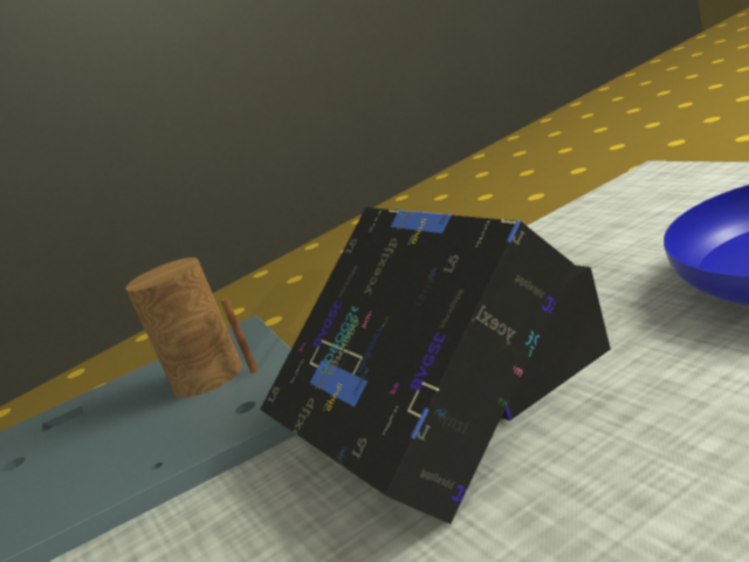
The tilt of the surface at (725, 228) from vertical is 46°.
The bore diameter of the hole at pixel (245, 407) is 1.1 cm.
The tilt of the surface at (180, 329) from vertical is 0°.
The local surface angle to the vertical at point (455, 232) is 53°.
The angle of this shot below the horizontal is 19°.
